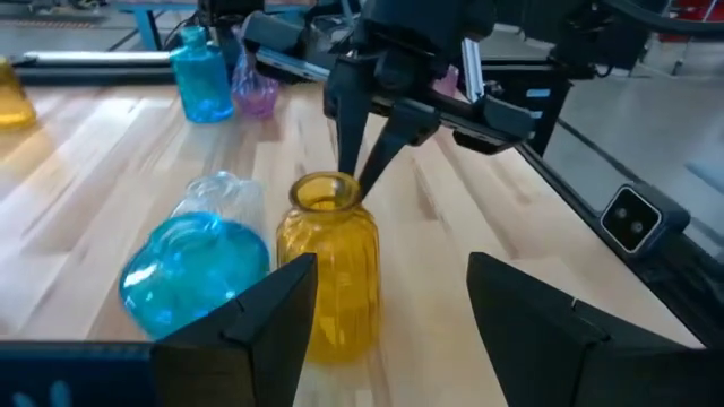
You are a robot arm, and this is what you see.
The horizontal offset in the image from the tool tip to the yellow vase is 0.028 meters to the left.
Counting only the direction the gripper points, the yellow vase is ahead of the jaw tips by 0.066 meters.
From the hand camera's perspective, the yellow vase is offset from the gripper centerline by 0.039 meters down.
